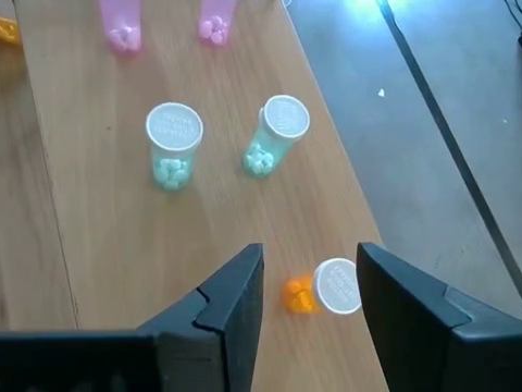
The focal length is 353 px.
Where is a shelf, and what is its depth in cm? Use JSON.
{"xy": [232, 218], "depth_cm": 22.5}
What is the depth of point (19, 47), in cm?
36.1
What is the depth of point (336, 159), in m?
0.266
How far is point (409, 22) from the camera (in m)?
1.942
